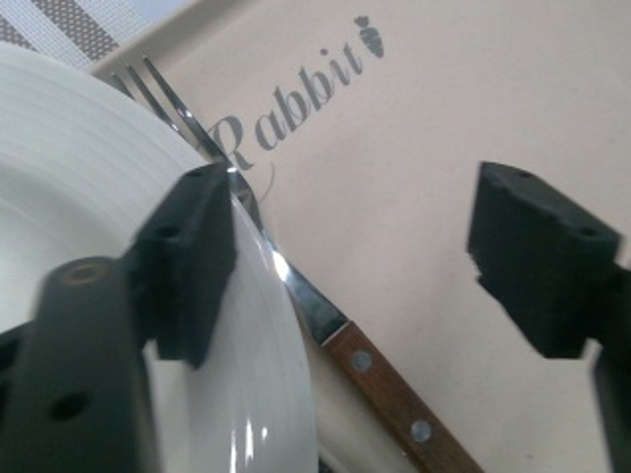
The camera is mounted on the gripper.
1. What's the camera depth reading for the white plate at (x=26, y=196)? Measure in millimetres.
122
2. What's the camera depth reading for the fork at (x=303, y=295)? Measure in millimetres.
139
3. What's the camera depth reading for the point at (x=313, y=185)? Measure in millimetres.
155
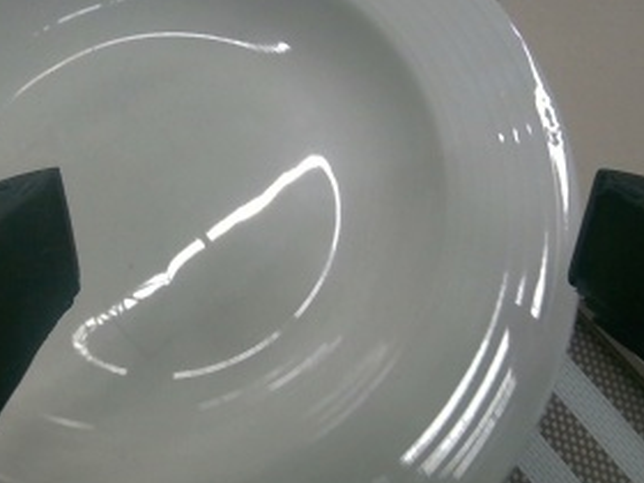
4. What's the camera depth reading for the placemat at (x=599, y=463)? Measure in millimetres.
142
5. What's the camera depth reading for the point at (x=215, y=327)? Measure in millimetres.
135
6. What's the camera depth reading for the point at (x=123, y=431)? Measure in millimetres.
122
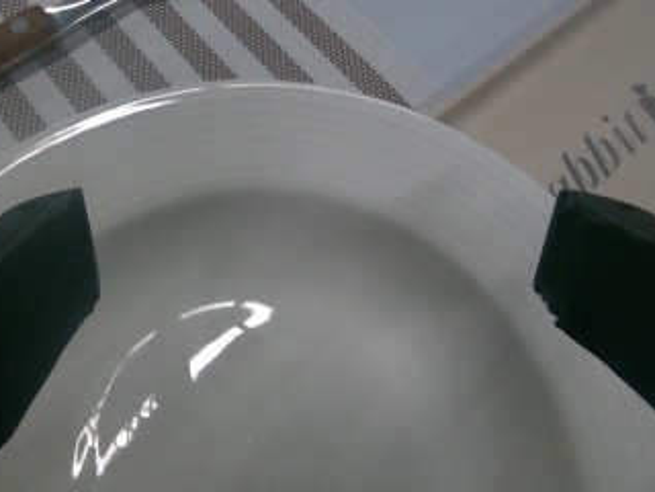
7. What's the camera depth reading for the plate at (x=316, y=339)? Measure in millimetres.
136
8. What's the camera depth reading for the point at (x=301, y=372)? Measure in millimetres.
133
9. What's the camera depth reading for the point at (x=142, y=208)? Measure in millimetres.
120
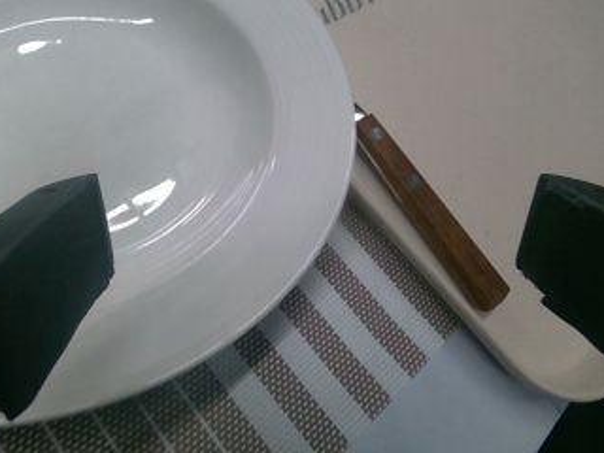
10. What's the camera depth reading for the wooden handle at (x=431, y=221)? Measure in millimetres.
176
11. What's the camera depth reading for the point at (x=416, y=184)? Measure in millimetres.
181
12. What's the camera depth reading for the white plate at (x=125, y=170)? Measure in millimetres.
161
